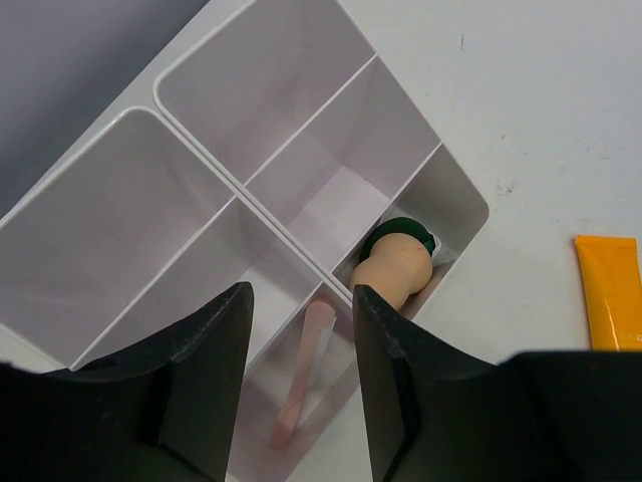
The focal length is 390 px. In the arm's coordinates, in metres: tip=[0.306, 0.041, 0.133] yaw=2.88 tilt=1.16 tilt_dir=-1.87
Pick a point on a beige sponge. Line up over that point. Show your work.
Beige sponge: at (396, 271)
Going straight down, the gripper lands at: (298, 308)
Error right in the image ≈ 0.053 m
Error up in the image ≈ 0.020 m
Image right, in the arm's axes = (cos(yaw), sin(yaw)) = (cos(2.88), sin(2.88)) = (-0.966, 0.259)
Image up, in the arm's axes = (-sin(yaw), cos(yaw)) = (-0.259, -0.966)
Move = error right × image right + error up × image up = 0.053 × (-0.966, 0.259) + 0.020 × (-0.259, -0.966) = (-0.056, -0.006) m
Goal = tip + move = (0.306, 0.041) + (-0.056, -0.006) = (0.250, 0.035) m
Distance to move = √((-0.056)² + (-0.006)²) = 0.056 m
Lined up already (within 0.02 m)? 0.056 ≥ 0.02, so no
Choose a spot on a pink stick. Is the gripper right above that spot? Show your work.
Pink stick: at (305, 371)
Going straight down, the gripper lands at: (298, 308)
Error right in the image ≈ 0.005 m
Error up in the image ≈ -0.031 m
Image right, in the arm's axes = (cos(yaw), sin(yaw)) = (cos(2.88), sin(2.88)) = (-0.966, 0.259)
Image up, in the arm's axes = (-sin(yaw), cos(yaw)) = (-0.259, -0.966)
Move = error right × image right + error up × image up = 0.005 × (-0.966, 0.259) + (-0.031) × (-0.259, -0.966) = (0.003, 0.031) m
Goal = tip + move = (0.306, 0.041) + (0.003, 0.031) = (0.309, 0.072) m
Distance to move = √(0.003² + 0.031²) = 0.031 m
Lined up (within 0.02 m)? 0.031 ≥ 0.02, so no
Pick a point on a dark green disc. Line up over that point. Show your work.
Dark green disc: at (411, 226)
Going straight down, the gripper lands at: (298, 308)
Error right in the image ≈ 0.070 m
Error up in the image ≈ 0.055 m
Image right, in the arm's axes = (cos(yaw), sin(yaw)) = (cos(2.88), sin(2.88)) = (-0.966, 0.259)
Image up, in the arm's axes = (-sin(yaw), cos(yaw)) = (-0.259, -0.966)
Move = error right × image right + error up × image up = 0.070 × (-0.966, 0.259) + 0.055 × (-0.259, -0.966) = (-0.082, -0.035) m
Goal = tip + move = (0.306, 0.041) + (-0.082, -0.035) = (0.224, 0.006) m
Distance to move = √((-0.082)² + (-0.035)²) = 0.089 m
Lined up already (within 0.02 m)? 0.089 ≥ 0.02, so no
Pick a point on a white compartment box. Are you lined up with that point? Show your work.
White compartment box: at (251, 100)
Going straight down, the gripper lands at: (298, 308)
Error right in the image ≈ -0.027 m
Error up in the image ≈ 0.109 m
Image right, in the arm's axes = (cos(yaw), sin(yaw)) = (cos(2.88), sin(2.88)) = (-0.966, 0.259)
Image up, in the arm's axes = (-sin(yaw), cos(yaw)) = (-0.259, -0.966)
Move = error right × image right + error up × image up = -0.027 × (-0.966, 0.259) + 0.109 × (-0.259, -0.966) = (-0.002, -0.112) m
Goal = tip + move = (0.306, 0.041) + (-0.002, -0.112) = (0.304, -0.071) m
Distance to move = √((-0.002)² + (-0.112)²) = 0.112 m
Lined up (within 0.02 m)? 0.112 ≥ 0.02, so no
